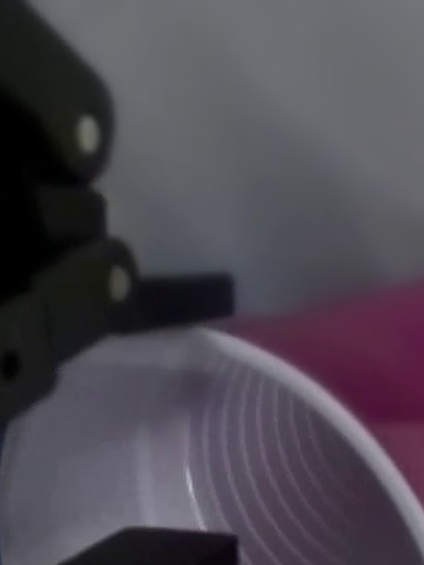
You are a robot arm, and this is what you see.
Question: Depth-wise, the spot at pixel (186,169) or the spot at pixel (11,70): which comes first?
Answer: spot at pixel (11,70)

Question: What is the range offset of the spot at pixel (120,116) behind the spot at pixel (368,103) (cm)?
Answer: 5.4

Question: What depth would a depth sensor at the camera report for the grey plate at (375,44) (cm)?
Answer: 27.2

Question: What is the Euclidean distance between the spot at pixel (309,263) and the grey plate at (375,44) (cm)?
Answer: 6.4

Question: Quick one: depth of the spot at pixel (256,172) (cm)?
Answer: 29.8

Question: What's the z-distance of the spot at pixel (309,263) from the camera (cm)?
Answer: 28.9

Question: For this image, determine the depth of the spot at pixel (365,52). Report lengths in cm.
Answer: 27.4

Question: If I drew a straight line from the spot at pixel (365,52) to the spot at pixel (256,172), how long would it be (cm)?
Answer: 4.9

